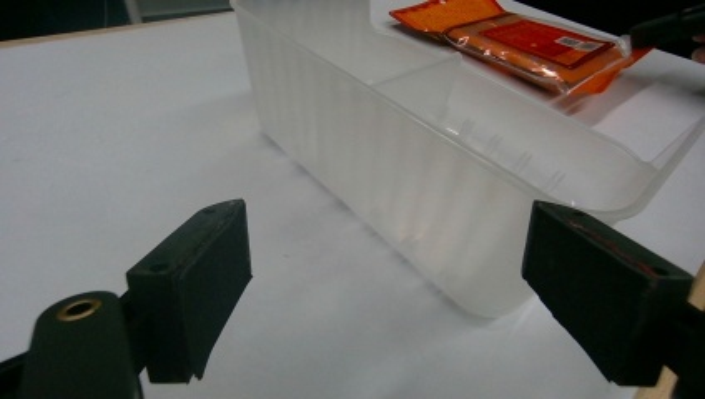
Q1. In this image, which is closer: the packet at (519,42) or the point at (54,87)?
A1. the point at (54,87)

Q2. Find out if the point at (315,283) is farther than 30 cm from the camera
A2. no

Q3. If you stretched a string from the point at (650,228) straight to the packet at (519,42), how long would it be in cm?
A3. 25.1 cm

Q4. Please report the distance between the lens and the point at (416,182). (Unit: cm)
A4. 16.1 cm

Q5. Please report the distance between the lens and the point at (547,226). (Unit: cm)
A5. 8.8 cm

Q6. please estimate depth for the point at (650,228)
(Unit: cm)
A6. 24.8 cm

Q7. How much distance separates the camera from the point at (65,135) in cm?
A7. 25.6 cm

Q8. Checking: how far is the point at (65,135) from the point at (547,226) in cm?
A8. 30.8 cm

